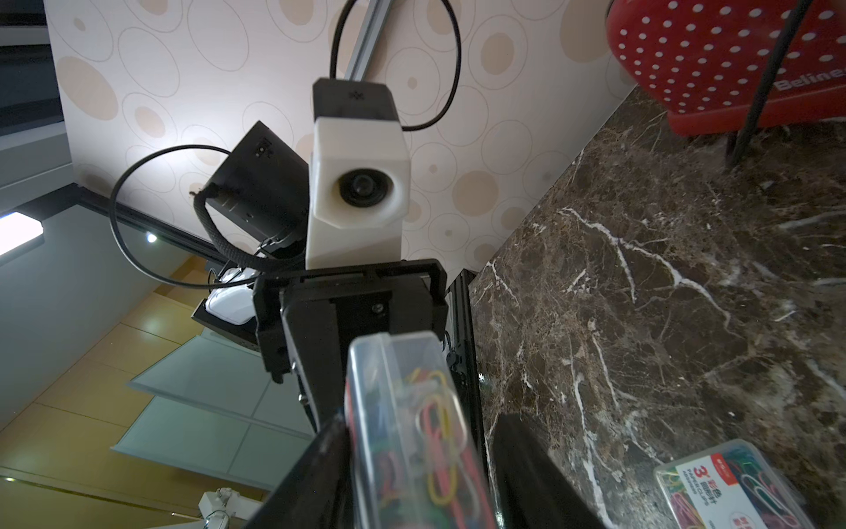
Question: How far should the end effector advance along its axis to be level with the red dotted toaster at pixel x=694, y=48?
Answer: 24.0 cm

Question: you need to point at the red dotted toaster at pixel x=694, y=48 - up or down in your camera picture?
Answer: up

